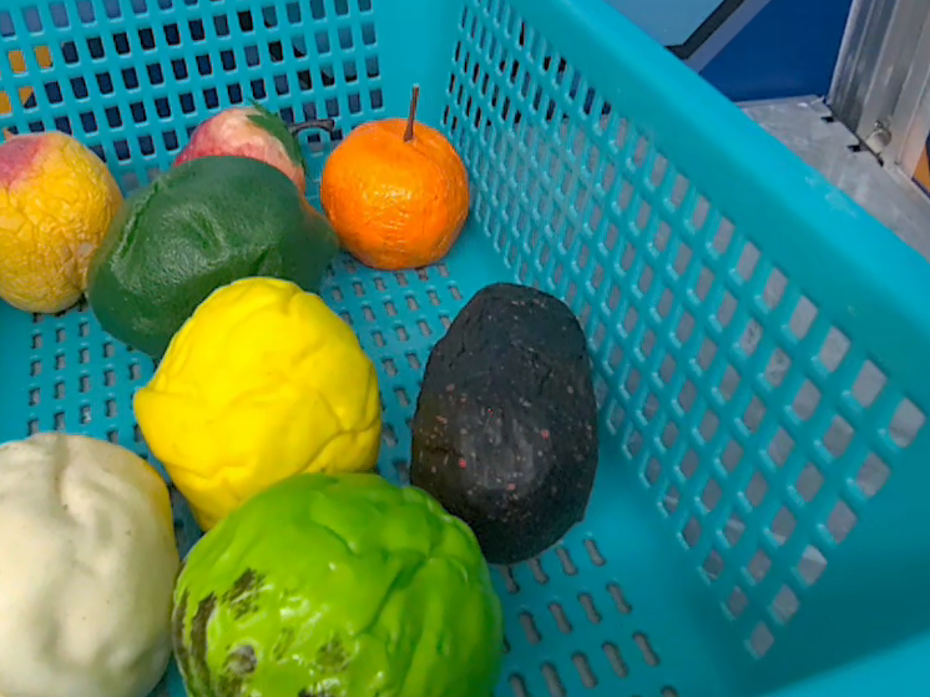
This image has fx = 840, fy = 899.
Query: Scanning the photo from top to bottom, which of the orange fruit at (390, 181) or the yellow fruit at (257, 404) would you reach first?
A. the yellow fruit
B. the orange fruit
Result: B
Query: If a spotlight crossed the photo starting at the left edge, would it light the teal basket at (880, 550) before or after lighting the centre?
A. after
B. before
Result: A
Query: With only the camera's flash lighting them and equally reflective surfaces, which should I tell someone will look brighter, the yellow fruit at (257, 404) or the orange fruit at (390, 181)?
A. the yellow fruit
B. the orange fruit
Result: A
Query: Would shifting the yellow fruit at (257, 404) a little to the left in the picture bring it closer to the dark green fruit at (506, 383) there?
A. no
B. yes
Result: A
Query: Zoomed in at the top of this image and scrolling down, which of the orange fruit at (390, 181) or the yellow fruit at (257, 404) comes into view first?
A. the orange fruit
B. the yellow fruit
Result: A
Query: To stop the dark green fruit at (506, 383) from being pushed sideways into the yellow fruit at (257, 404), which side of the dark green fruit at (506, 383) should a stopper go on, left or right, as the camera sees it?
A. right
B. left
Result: B
